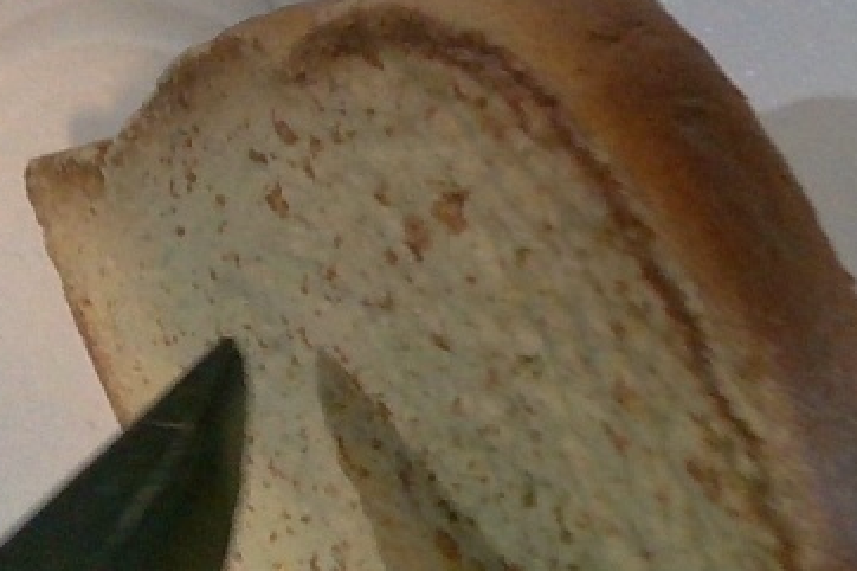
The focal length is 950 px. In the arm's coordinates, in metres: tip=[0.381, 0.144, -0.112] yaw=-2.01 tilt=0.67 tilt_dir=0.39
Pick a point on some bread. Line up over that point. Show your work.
Bread: at (503, 302)
Where the gripper would land: (530, 378)
Gap right in the image: about 0.007 m (as if seen from straight overhead; perspective puts the point's pixel left of the landing spot)
Gap up in the image: about 0.013 m
Image right, in the arm's axes = (cos(yaw), sin(yaw)) = (cos(-2.01), sin(-2.01)) = (-0.425, -0.905)
Image up, in the arm's axes = (-sin(yaw), cos(yaw)) = (0.905, -0.425)
Move = gap right * image right + gap up * image up = 0.007 * (-0.425, -0.905) + 0.013 * (0.905, -0.425) = (0.009, -0.012) m
New position = tip + move = (0.381, 0.144) + (0.009, -0.012) = (0.390, 0.132) m
Distance to move = sqrt(0.009^2 + (-0.012)^2) = 0.015 m
Lined up to begin with (within 0.02 m)? 0.015 < 0.02, so yes
